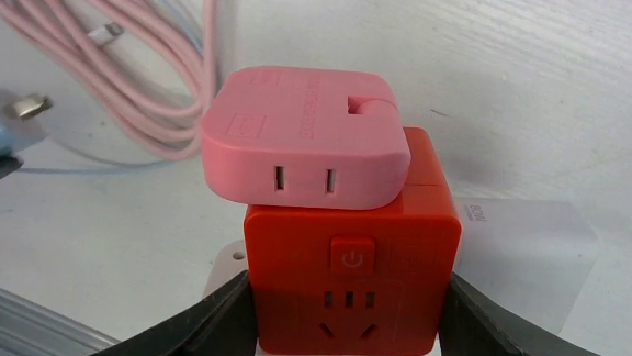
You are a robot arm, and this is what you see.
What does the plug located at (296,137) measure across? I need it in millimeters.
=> Around 51 mm across.
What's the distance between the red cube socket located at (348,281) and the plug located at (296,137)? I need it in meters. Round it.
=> ~0.04 m
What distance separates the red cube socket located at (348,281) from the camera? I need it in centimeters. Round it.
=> That's 13 cm.
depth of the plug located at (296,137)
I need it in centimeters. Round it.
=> Depth: 11 cm.
